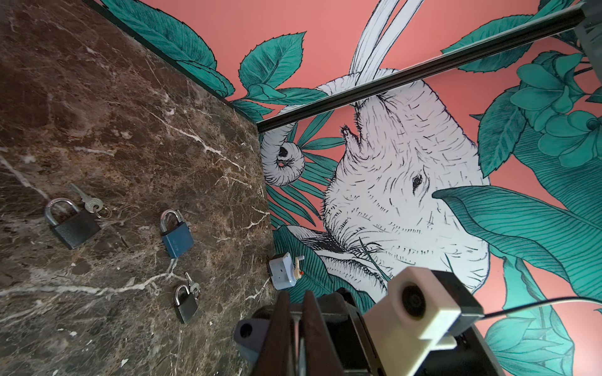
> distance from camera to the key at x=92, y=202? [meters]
The key at x=92, y=202 sits about 0.255 meters away.
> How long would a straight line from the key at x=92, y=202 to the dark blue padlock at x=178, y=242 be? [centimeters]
~12.4 centimeters
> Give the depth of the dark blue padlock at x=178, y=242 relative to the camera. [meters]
It's roughly 0.343 meters from the lens.
